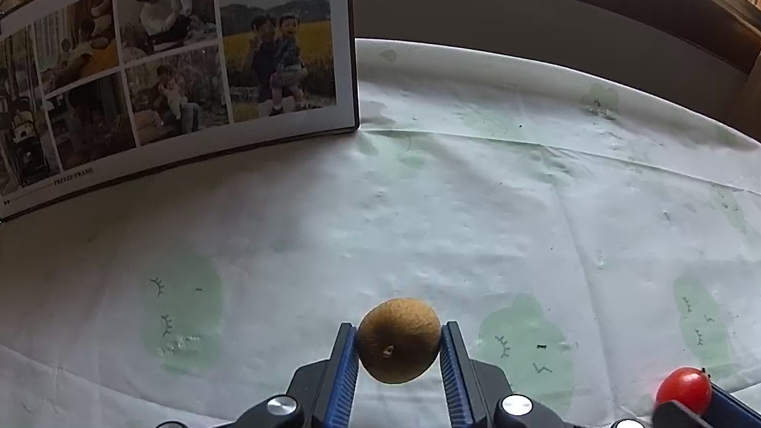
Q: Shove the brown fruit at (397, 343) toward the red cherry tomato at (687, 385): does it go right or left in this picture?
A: Right
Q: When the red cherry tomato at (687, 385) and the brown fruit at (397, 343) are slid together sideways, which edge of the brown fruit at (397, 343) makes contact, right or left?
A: Right
